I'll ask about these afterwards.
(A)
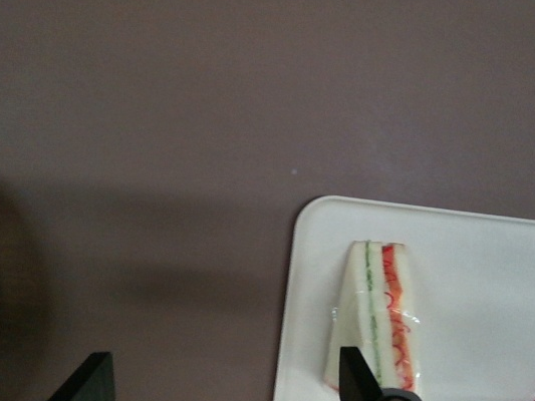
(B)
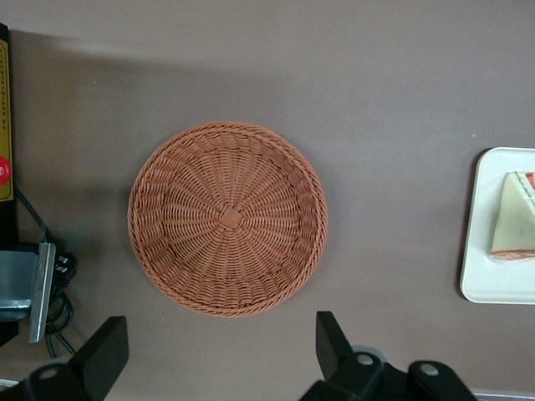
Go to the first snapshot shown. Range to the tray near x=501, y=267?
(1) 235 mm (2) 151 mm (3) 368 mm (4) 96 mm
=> (3) 368 mm
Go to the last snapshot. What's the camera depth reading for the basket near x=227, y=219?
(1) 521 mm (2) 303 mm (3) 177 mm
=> (1) 521 mm
